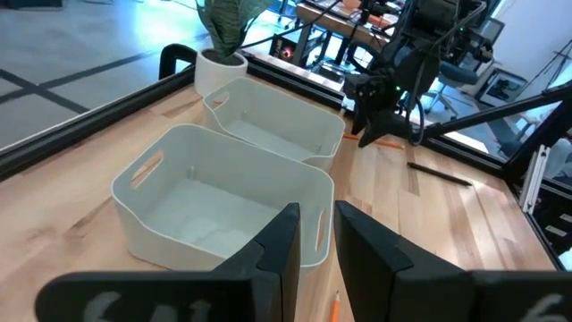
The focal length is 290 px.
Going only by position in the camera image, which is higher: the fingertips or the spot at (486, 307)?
the fingertips
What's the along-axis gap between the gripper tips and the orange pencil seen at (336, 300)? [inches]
5.6 inches
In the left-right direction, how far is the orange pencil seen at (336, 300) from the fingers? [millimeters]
40 millimeters to the right
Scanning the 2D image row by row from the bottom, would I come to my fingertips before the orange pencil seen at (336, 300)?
no
